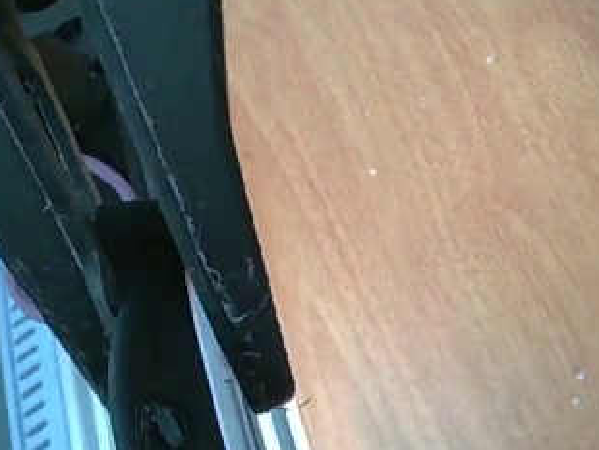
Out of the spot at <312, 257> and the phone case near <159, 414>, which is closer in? the phone case near <159, 414>
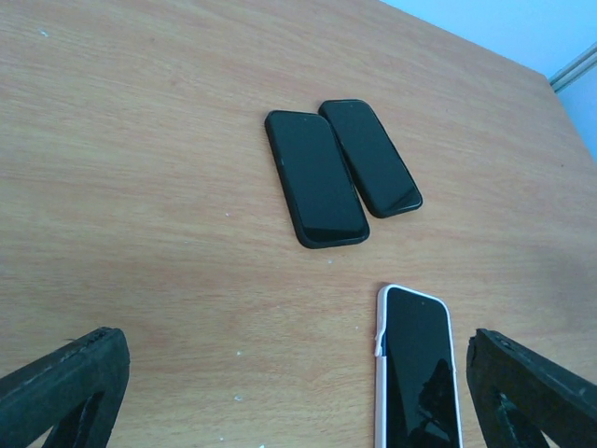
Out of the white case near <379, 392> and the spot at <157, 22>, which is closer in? the white case near <379, 392>
